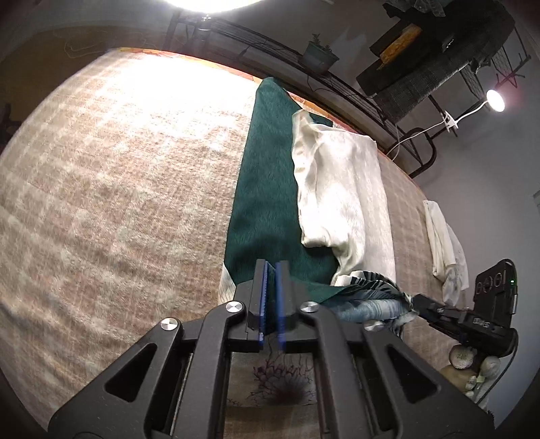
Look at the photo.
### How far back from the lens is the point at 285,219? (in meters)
0.19 meters.

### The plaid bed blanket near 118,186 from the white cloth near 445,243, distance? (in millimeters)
529 millimeters.

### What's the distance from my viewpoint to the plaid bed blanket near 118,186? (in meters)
0.14 meters.

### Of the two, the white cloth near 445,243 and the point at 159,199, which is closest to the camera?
The point at 159,199.

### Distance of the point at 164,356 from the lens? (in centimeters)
5 centimeters.

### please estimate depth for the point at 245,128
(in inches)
9 inches.

